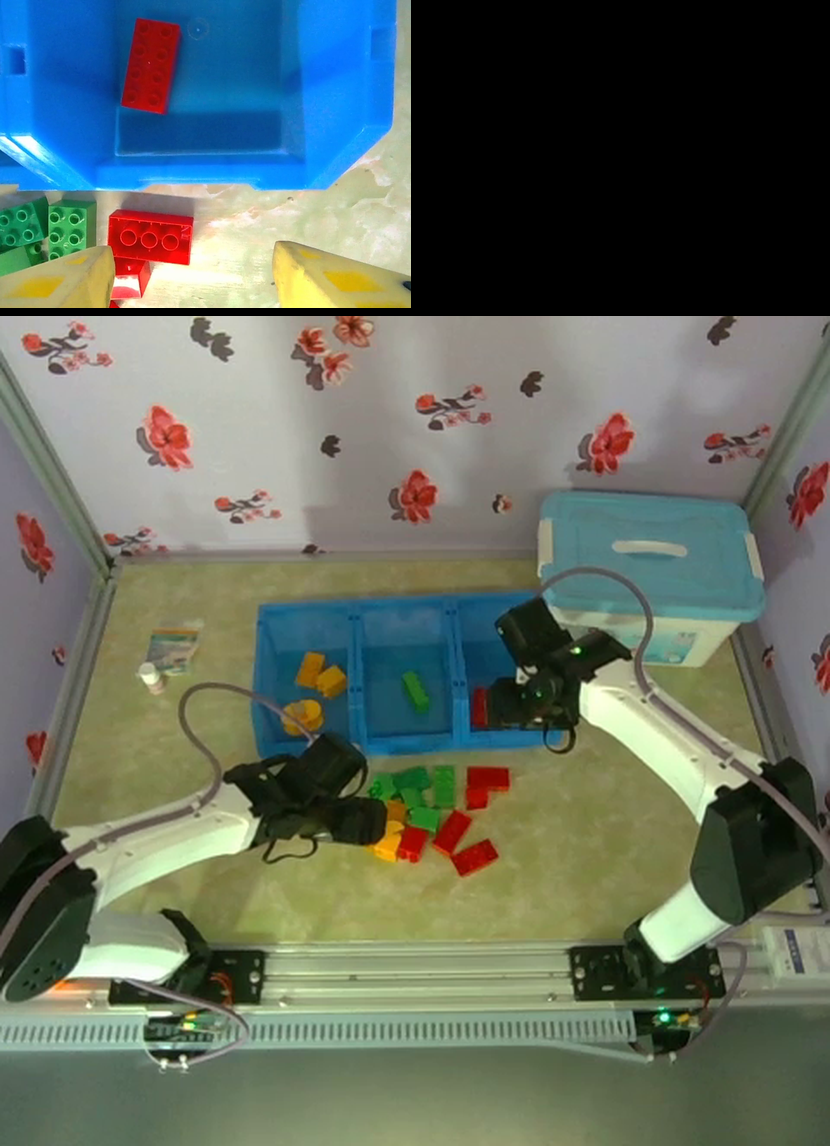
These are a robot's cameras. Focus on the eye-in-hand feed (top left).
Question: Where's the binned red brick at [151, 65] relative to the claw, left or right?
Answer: Left

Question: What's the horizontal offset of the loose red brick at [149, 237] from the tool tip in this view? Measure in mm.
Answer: Left by 31 millimeters

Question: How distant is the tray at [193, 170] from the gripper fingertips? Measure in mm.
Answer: 76 millimeters

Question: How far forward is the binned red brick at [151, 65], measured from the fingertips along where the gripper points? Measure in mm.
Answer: 134 millimeters

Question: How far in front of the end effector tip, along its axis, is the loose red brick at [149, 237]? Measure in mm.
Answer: 93 millimeters

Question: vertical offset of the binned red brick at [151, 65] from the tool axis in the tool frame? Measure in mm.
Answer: Up by 45 millimeters

